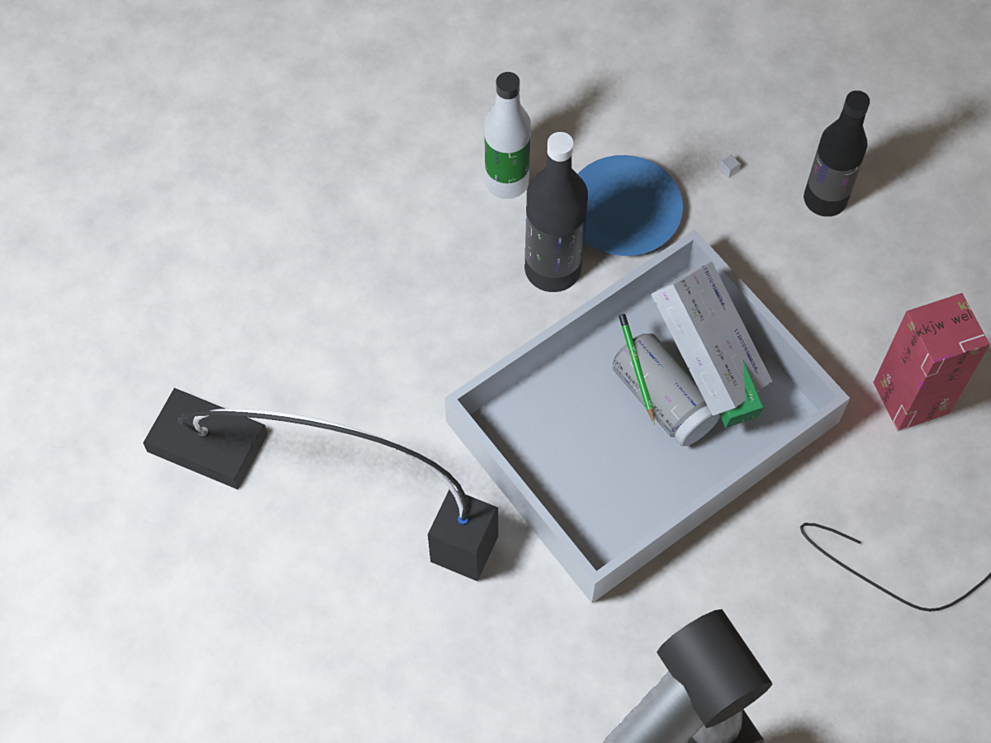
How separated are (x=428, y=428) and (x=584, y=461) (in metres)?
0.203

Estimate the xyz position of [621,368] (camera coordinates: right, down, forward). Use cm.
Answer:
(15.9, -0.4, 216.4)

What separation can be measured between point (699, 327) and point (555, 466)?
0.836ft

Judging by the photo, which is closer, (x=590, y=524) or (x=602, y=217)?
(x=590, y=524)

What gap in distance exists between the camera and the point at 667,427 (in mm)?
2136

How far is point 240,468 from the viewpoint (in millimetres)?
2127

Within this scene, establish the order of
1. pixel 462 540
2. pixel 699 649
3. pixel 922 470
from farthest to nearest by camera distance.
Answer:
pixel 922 470, pixel 462 540, pixel 699 649

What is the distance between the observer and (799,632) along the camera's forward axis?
6.789 ft

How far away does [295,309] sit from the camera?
225.9 cm

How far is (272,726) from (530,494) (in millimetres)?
408

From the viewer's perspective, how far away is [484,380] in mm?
2131

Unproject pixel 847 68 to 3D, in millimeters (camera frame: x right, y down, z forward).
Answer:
(496, -426, 2421)

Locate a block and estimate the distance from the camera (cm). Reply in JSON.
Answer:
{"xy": [729, 166], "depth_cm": 232.9}

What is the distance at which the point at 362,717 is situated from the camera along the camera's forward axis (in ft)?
6.646

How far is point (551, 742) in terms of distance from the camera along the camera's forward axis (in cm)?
201.3

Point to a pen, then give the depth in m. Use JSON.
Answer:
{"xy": [637, 366], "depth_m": 2.144}

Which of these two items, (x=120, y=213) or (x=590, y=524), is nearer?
(x=590, y=524)

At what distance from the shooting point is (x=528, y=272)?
225.9cm

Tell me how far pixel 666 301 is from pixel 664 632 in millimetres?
401
